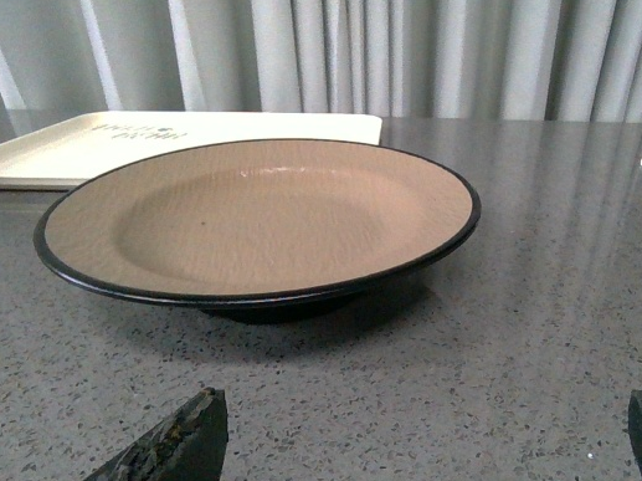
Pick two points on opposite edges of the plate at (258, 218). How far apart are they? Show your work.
Real size ≈ 20.4 cm
Opposite edges: (35, 231), (473, 231)
Size in pixels = 473 - 35 = 438 px
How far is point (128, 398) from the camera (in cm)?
20.1
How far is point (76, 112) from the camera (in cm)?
72.0
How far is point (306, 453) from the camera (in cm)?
17.7
